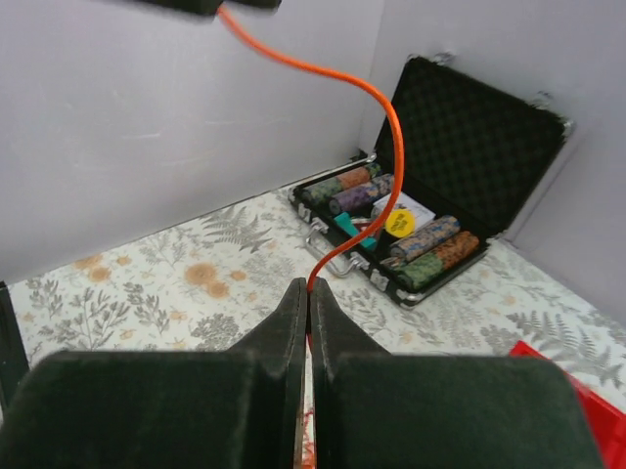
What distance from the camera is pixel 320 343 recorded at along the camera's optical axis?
0.08 m

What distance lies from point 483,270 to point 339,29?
0.49 m

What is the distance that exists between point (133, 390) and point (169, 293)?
0.54 m

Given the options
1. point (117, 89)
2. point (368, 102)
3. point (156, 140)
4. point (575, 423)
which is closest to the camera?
point (575, 423)

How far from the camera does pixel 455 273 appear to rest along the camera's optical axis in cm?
58.0

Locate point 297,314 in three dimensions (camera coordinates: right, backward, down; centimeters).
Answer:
(-0.4, -10.5, 2.1)

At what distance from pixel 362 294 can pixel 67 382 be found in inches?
21.59

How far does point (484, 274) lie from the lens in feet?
2.06

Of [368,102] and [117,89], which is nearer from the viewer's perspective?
[117,89]

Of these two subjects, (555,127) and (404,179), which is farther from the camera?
(404,179)

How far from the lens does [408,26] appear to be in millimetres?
693

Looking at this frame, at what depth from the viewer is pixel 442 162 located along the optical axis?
2.249 feet

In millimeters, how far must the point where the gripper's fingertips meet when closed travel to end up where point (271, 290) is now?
417

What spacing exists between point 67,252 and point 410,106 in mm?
634

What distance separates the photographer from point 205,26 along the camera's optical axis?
20.90 inches

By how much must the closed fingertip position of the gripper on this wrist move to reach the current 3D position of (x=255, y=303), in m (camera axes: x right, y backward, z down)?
(-0.079, -0.389, 0.071)

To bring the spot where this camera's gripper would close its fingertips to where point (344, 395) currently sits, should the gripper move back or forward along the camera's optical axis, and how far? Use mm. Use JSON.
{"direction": "back", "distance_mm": 115}

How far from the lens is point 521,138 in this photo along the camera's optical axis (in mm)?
575

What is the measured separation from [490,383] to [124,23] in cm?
57.2

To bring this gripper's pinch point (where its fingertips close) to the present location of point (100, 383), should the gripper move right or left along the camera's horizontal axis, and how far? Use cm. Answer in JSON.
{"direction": "left", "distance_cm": 1.7}

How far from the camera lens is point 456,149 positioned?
26.05 inches

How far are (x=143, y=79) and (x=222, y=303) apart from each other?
1.066 feet

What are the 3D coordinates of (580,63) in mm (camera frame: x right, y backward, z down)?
(364, -517, -240)

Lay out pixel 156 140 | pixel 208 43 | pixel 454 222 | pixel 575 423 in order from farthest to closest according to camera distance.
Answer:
1. pixel 454 222
2. pixel 156 140
3. pixel 208 43
4. pixel 575 423

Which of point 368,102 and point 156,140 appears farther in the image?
point 368,102

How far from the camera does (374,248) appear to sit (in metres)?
0.61

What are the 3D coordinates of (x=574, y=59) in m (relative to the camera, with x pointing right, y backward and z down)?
(0.359, -0.521, -0.247)
